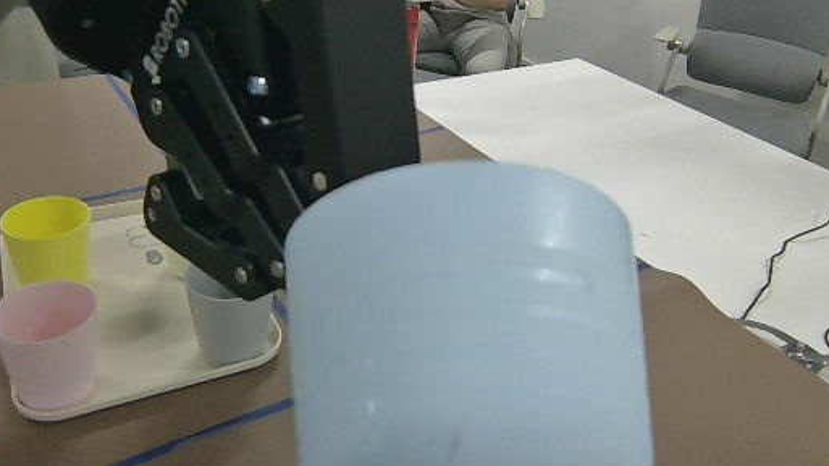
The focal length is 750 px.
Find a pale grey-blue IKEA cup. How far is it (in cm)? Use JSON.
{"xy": [471, 392], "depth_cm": 12.2}
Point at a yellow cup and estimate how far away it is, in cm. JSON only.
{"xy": [44, 230], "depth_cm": 70.6}
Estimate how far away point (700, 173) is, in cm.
128.9
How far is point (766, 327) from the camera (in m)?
0.917
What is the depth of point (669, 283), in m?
0.805
